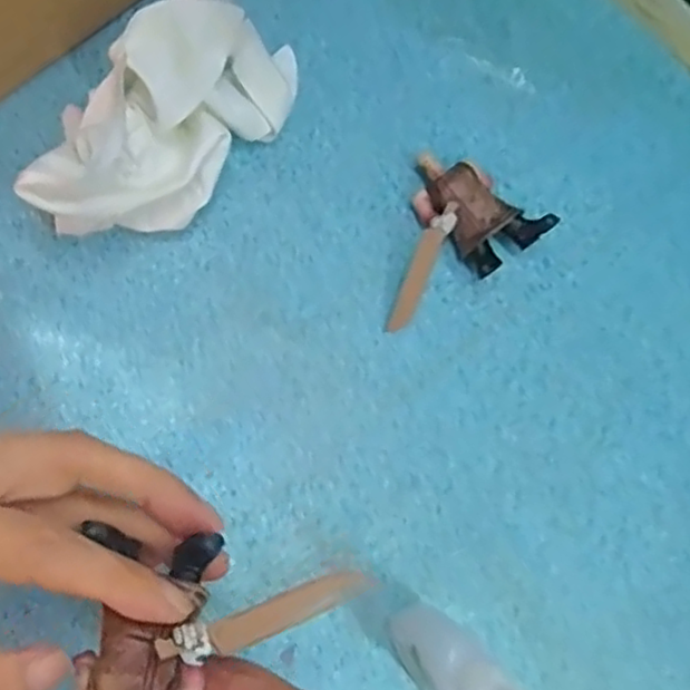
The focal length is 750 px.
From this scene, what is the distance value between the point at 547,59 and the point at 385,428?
0.19 metres

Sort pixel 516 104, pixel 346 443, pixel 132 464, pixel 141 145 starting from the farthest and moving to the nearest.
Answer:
pixel 516 104, pixel 346 443, pixel 141 145, pixel 132 464

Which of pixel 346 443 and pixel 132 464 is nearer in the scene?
pixel 132 464

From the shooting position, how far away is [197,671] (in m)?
0.19

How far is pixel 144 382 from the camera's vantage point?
0.30 metres

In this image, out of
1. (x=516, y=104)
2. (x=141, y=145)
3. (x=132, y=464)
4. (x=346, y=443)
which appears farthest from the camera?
(x=516, y=104)

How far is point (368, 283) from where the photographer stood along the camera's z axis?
0.34 meters

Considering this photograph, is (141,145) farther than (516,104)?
No

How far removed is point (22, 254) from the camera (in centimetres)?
30.6

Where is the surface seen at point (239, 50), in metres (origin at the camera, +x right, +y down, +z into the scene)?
(-0.047, -0.125, 0.313)

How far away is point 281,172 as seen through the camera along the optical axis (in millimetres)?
341

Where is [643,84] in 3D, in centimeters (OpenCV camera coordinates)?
(12.7, -11.9, 37.8)

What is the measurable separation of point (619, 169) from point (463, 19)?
0.325 feet

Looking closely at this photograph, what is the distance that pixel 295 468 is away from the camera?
0.32m

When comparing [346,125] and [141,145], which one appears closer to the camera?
[141,145]

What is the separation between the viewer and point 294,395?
0.32 m

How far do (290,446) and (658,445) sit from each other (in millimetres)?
151

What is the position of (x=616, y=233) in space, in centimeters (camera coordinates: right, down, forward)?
(11.1, -4.9, 36.3)

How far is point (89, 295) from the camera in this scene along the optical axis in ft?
1.02

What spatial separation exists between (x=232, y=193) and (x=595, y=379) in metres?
0.17

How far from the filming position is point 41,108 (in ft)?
1.05

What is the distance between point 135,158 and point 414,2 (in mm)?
163

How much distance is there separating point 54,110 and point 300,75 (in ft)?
0.38
